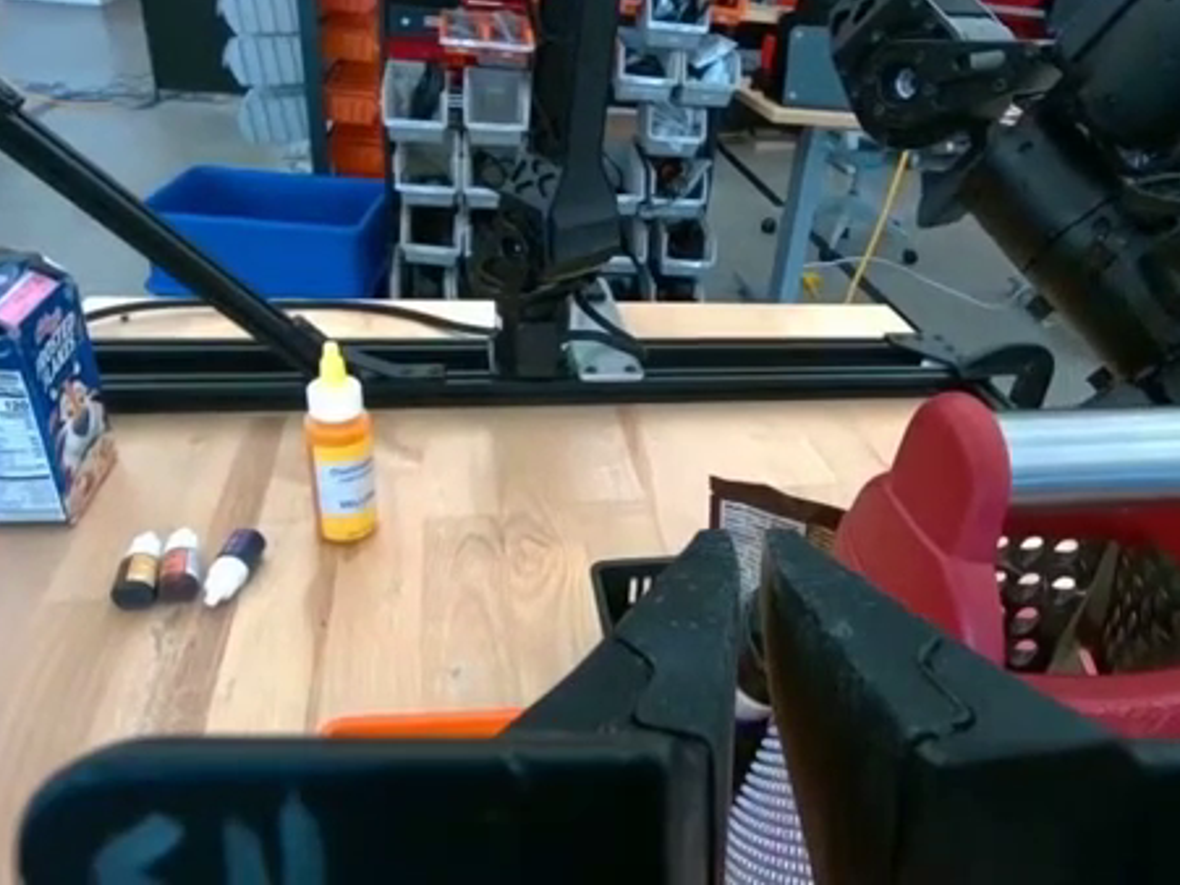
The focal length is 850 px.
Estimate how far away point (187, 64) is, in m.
3.747
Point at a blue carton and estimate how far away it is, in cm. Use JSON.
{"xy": [9, 339], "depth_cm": 40.8}
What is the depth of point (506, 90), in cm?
214.9
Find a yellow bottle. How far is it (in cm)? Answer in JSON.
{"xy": [338, 422], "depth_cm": 44.5}
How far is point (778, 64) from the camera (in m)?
2.122
